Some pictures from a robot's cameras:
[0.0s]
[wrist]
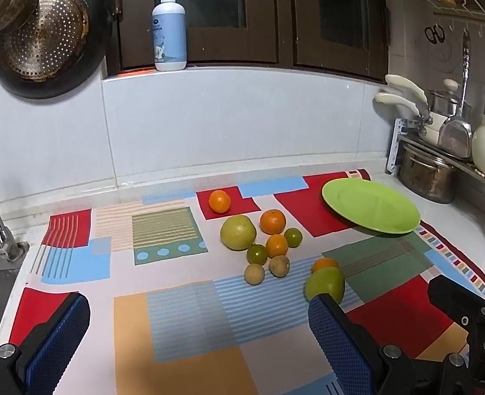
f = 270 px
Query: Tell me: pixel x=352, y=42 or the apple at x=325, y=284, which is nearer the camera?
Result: apple at x=325, y=284
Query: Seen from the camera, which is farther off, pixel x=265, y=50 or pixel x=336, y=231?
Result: pixel x=265, y=50
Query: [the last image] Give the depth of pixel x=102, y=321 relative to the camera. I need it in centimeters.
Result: 24.8
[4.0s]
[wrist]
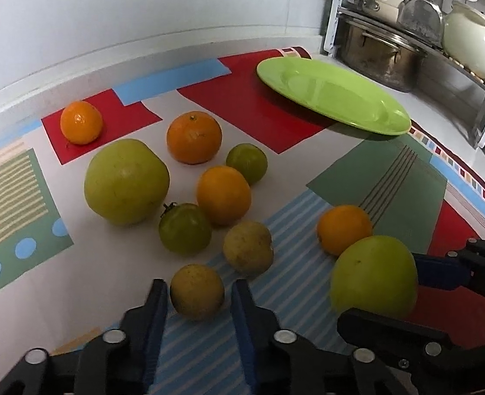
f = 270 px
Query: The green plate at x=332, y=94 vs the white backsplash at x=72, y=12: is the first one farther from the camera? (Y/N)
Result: Y
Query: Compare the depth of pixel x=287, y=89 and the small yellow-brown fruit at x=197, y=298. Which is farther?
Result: pixel x=287, y=89
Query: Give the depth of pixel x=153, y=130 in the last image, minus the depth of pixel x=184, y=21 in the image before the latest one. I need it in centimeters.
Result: -17.3
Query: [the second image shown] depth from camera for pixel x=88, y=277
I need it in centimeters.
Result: 12.5
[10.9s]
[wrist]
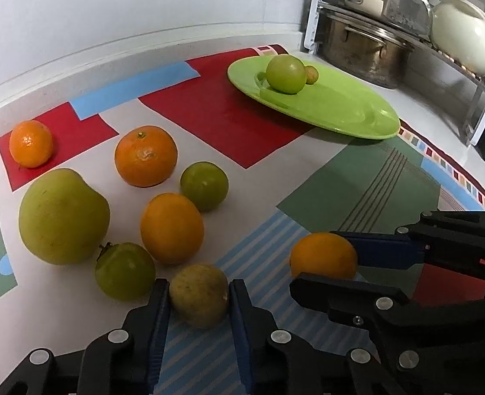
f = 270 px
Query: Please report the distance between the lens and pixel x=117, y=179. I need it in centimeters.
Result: 17.2
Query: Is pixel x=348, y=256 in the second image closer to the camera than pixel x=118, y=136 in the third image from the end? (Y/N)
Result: Y
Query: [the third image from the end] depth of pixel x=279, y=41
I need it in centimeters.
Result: 53.0
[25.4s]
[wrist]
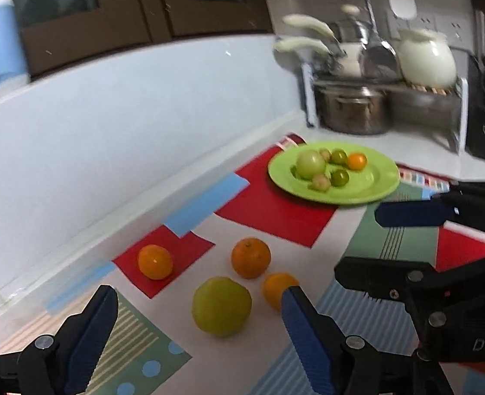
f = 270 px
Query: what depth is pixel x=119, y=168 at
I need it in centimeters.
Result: 30.8
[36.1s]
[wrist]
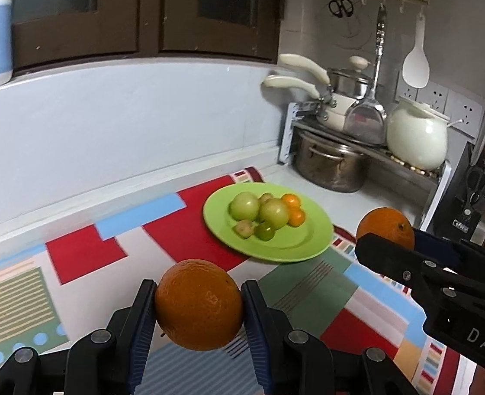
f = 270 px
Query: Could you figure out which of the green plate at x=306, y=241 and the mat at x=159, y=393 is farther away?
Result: green plate
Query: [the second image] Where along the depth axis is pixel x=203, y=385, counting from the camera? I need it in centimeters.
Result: 9.8
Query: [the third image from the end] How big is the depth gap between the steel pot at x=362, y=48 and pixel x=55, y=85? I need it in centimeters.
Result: 20.5
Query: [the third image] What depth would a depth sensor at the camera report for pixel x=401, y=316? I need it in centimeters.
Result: 7.5
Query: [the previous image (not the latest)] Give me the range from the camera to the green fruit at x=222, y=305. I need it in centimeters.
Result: 19.4
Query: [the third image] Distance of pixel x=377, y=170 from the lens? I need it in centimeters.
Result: 22.5
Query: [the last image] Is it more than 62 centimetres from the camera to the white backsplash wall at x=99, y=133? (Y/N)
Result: N
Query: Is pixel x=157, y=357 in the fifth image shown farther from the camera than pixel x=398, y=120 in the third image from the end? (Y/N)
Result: N
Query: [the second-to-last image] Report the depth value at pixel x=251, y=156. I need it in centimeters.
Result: 48.9
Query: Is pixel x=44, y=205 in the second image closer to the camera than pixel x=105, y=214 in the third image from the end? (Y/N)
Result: N
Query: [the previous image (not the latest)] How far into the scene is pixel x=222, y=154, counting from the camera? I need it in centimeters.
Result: 44.4
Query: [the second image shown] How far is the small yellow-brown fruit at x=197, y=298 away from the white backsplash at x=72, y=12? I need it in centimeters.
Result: 29.2
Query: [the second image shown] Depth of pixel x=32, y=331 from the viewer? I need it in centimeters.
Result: 9.5
